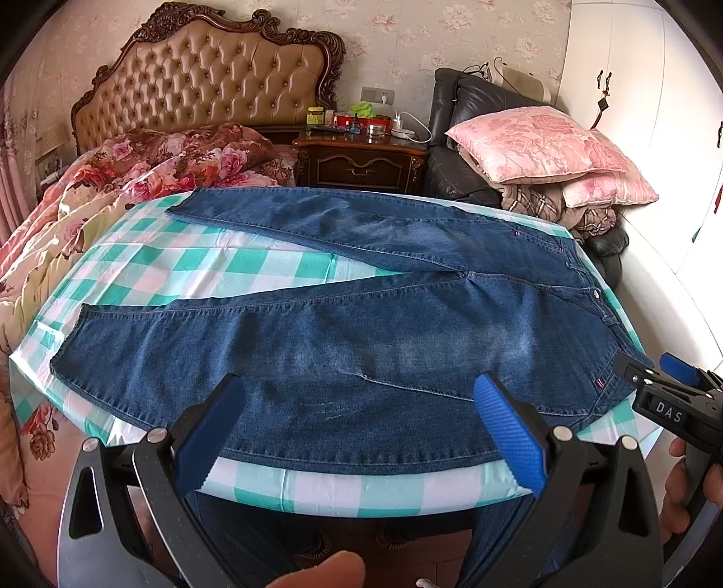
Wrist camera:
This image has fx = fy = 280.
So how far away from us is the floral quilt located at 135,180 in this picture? 0.675 m
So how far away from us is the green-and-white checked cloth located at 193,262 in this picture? 0.404 m
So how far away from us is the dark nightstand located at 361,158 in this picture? 1.075 m
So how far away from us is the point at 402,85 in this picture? 1.165 m
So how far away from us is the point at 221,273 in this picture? 0.385 m
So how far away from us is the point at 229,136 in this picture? 1.025 m
